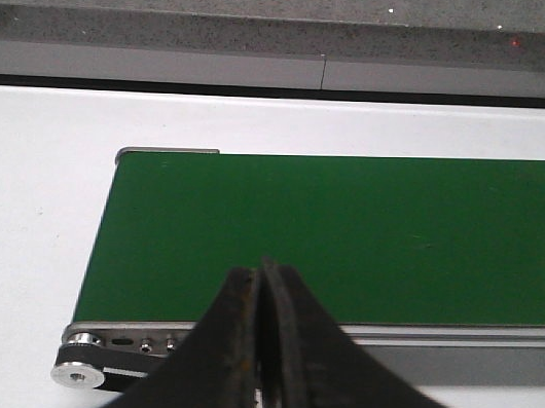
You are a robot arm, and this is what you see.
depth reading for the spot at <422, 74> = 564 mm
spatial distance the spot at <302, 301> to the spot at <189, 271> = 225 mm
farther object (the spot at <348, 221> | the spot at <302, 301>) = the spot at <348, 221>
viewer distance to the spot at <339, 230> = 347 mm
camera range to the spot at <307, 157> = 398 mm
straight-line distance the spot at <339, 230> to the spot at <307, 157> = 77 mm
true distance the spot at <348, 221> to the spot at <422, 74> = 286 mm
